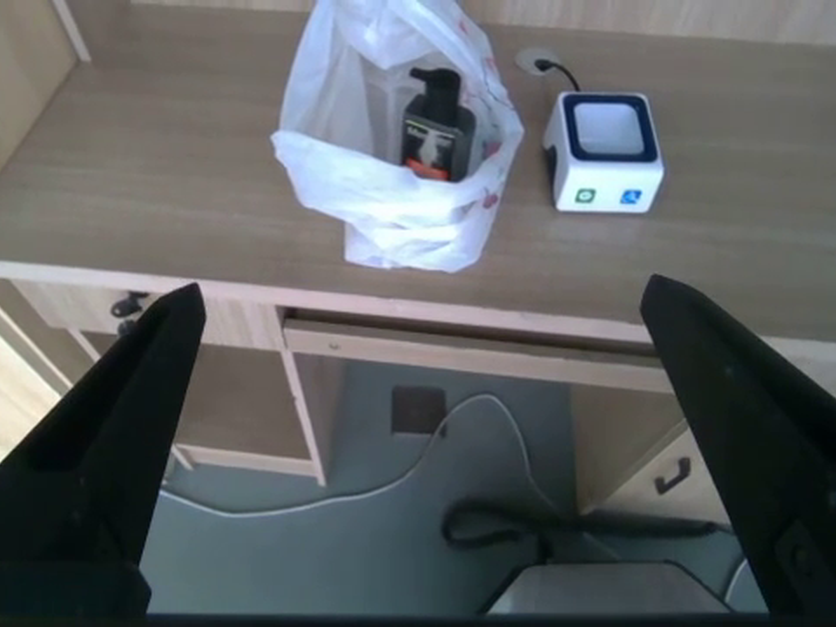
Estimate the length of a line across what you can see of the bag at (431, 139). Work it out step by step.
Actual span ≈ 22.0 cm
Edge pixels: (285, 98), (511, 162)
Apparent span = √((511 - 285)² + (162 - 98)²) = 235 px
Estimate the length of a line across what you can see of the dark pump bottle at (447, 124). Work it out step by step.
Actual span ≈ 6.4 cm
Edge pixels: (403, 118), (472, 128)
Apparent span = √((472 - 403)² + (128 - 118)²) = 70 px
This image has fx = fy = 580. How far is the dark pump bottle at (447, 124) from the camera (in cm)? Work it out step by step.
Distance from the camera = focal length · actual span / apparent span = 580 · 6.4 / 70 = 53.0 cm
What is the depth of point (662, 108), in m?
0.689
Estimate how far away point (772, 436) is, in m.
0.088
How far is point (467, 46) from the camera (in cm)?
59.3
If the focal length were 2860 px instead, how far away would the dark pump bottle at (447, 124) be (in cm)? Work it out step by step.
Distance from the camera = focal length · actual span / apparent span = 2860 · 6.4 / 70 = 261.5 cm
